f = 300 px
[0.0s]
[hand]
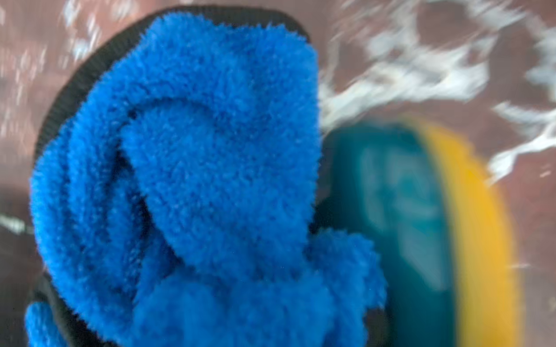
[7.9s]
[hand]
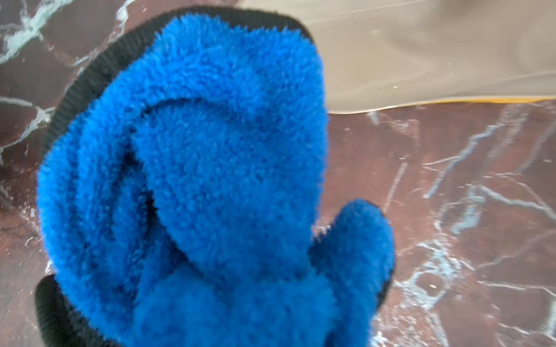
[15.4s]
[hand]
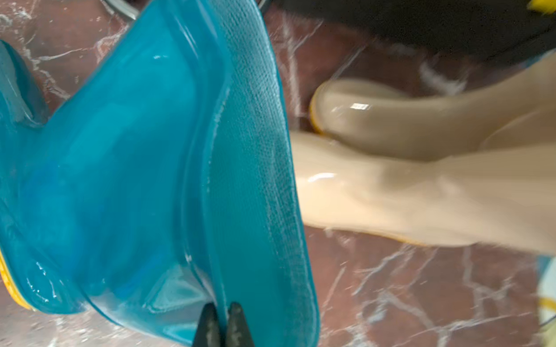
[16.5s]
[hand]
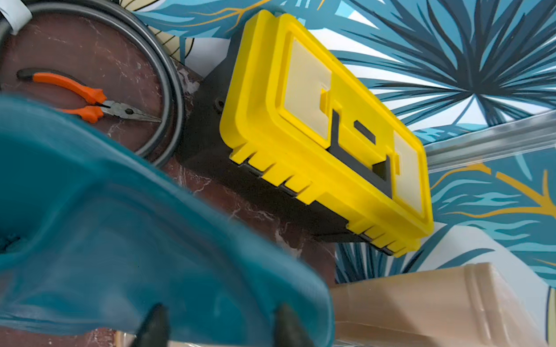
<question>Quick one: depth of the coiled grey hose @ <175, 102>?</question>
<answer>402 mm</answer>
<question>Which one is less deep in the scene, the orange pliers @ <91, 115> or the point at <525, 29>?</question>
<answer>the orange pliers @ <91, 115></answer>
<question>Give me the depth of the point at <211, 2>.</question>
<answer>354 mm</answer>
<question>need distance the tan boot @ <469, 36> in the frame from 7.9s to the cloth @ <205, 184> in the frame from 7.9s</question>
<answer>155 mm</answer>
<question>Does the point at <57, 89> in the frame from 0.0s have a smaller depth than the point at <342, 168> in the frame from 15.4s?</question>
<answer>yes</answer>
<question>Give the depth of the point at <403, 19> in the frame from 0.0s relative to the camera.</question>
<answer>136 mm</answer>
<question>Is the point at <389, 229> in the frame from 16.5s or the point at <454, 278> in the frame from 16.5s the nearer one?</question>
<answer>the point at <454, 278> in the frame from 16.5s</answer>
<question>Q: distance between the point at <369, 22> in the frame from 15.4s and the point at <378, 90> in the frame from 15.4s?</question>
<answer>89 mm</answer>
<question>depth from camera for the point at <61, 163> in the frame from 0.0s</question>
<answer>61 mm</answer>
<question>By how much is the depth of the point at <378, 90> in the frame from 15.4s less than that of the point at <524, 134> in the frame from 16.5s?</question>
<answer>154 mm</answer>
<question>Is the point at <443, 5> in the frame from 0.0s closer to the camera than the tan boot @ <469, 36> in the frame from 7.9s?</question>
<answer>yes</answer>
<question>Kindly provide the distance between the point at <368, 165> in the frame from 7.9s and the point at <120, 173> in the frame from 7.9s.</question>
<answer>211 mm</answer>
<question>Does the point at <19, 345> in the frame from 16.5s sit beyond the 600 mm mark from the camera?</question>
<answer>no</answer>
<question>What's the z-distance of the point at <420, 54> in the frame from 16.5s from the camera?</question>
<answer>423 mm</answer>
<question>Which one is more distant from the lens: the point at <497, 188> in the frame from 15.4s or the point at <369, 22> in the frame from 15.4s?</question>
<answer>the point at <369, 22> in the frame from 15.4s</answer>
